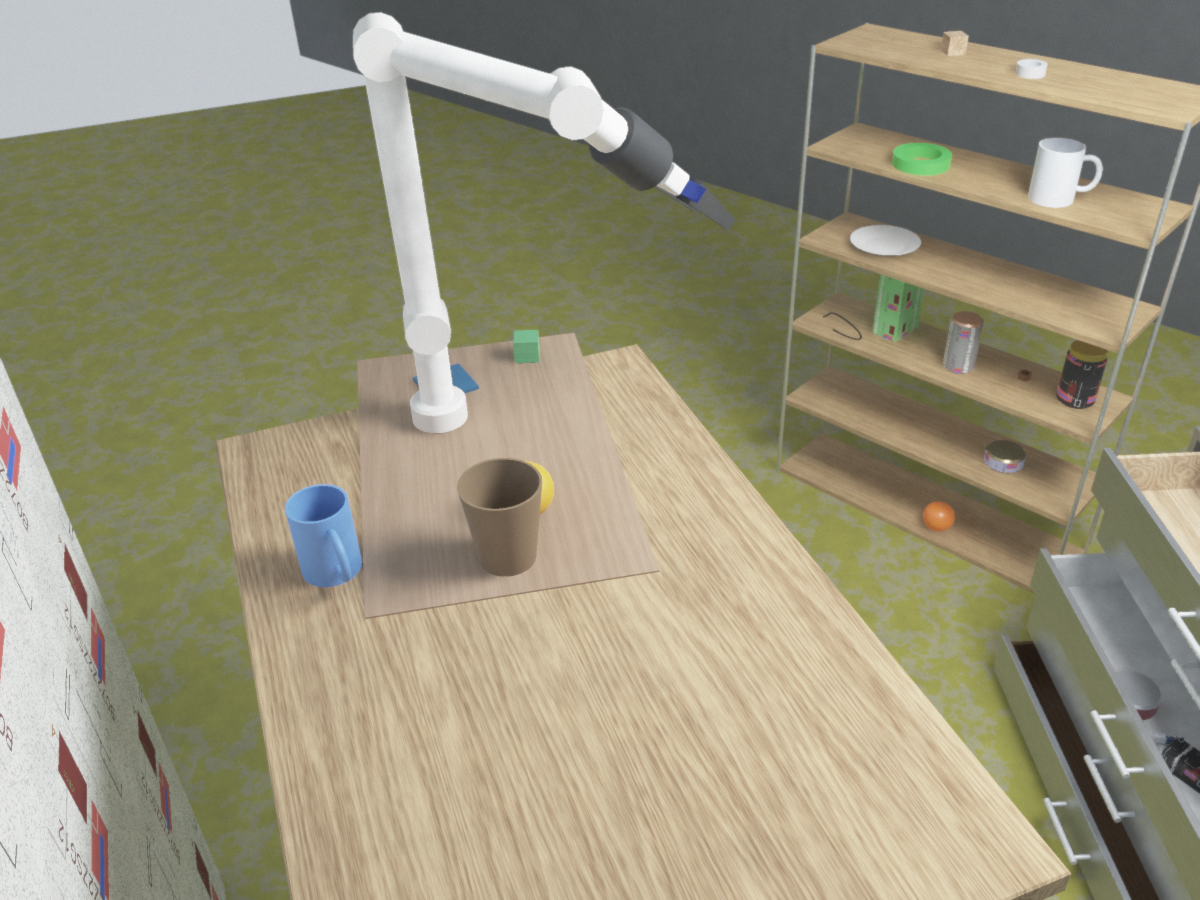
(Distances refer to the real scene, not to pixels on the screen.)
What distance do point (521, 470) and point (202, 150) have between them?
4.20 m

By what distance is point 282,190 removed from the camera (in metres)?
4.37

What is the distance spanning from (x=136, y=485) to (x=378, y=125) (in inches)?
77.67

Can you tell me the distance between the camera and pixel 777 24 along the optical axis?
12.279 ft

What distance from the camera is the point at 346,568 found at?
3.623ft

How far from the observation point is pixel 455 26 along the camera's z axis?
490.0 cm

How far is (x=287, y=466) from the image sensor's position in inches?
52.52

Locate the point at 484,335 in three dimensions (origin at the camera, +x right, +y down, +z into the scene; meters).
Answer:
(-0.363, -0.360, 3.377)

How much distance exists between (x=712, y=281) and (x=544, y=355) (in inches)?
86.16

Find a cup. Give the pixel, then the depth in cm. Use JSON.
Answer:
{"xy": [503, 528], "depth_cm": 110.4}

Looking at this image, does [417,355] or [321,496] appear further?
[417,355]

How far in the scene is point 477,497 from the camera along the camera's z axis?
3.810 ft

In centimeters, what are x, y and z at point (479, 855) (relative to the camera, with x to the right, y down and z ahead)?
(-10.0, 33.6, 89.1)

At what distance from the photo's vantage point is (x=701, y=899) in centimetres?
85.3

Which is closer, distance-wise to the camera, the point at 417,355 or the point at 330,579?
the point at 330,579

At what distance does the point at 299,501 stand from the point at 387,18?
515mm

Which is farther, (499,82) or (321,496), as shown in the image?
(321,496)

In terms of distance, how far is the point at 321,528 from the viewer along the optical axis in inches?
43.67
